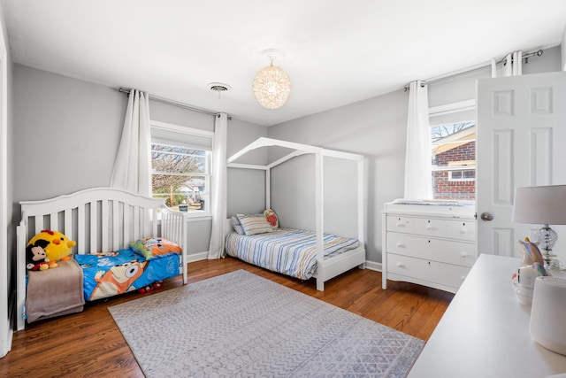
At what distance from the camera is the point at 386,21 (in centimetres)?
193

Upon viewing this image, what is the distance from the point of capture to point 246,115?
4254mm

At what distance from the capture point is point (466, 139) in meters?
2.81

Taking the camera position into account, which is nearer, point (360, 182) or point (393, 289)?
point (393, 289)

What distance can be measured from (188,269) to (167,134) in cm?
189

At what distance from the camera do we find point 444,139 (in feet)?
9.67

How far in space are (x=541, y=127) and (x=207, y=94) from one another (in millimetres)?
3314

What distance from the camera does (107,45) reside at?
88.2 inches

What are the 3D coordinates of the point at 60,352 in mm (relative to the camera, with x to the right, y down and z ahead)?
(-1484, 1092, 1714)

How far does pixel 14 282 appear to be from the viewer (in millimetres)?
2432

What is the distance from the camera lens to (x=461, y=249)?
2.32 metres

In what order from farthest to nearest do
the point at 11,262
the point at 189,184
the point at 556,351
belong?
1. the point at 189,184
2. the point at 11,262
3. the point at 556,351

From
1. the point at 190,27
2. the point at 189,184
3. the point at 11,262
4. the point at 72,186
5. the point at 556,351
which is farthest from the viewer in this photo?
the point at 189,184

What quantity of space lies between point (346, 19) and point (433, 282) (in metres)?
2.43

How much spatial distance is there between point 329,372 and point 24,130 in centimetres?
349

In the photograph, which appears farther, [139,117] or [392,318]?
[139,117]

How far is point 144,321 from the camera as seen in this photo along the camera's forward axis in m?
2.10

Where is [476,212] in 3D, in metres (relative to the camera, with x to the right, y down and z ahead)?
(1.56, 0.19, 2.07)

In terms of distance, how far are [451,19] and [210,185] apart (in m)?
3.46

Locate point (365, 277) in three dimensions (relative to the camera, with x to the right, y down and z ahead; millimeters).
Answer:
(1000, 1069, 3105)

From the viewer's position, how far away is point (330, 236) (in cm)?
362

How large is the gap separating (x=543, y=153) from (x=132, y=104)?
13.3 ft

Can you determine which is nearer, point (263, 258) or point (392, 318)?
point (392, 318)
